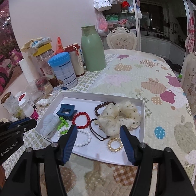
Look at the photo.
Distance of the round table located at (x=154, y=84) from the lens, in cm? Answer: 37.6
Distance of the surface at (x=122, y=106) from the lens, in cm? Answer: 26.1
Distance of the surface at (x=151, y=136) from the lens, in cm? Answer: 21.8
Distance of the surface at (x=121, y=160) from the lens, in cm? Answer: 18.8
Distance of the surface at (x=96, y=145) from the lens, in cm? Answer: 23.0
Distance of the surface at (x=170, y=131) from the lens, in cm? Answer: 20.8
